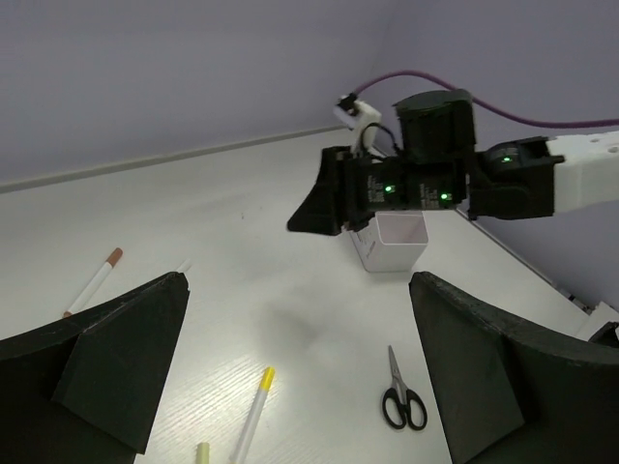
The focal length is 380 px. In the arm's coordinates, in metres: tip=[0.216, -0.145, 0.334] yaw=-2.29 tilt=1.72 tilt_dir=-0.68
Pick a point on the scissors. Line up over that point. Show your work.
Scissors: pixel (398, 393)
Going straight down, the gripper lands: below the picture
Offset right in the picture ≈ 0.208 m
Offset up in the picture ≈ 0.130 m
Picture right, in the arm's axes = (cos(yaw), sin(yaw)) = (cos(-2.29), sin(-2.29)) = (-0.659, -0.752)
Picture up, in the arm's axes = (-sin(yaw), cos(yaw)) = (0.752, -0.659)
Move = offset right · picture right + offset up · picture up = 0.208 · (-0.659, -0.752) + 0.130 · (0.752, -0.659) = (-0.039, -0.242) m
New position = tip + move = (0.216, -0.145) + (-0.039, -0.242) = (0.177, -0.387) m
Length of the move = √((-0.039)² + (-0.242)²) = 0.245 m
Lined up before the move (within 0.02 m)? 0.245 ≥ 0.02, so no
